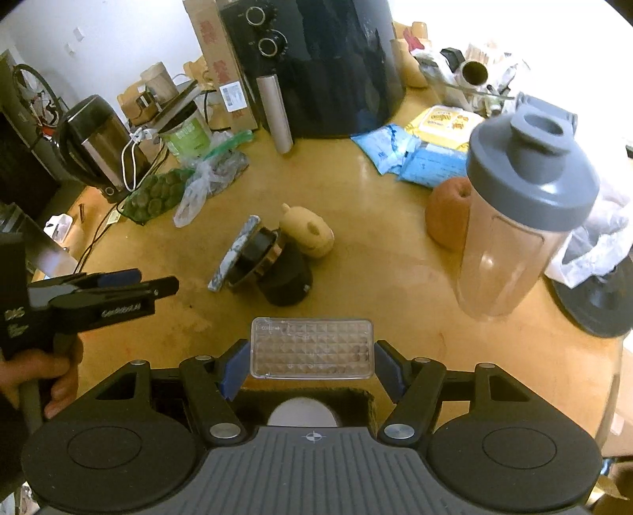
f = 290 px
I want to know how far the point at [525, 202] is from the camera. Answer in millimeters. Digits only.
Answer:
120
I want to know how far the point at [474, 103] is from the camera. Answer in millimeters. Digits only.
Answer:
337
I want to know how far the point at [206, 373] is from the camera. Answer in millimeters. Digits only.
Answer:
83
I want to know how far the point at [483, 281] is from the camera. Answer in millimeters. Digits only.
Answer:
208
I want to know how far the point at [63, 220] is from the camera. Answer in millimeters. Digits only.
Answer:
611
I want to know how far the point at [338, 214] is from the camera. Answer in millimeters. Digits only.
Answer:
374
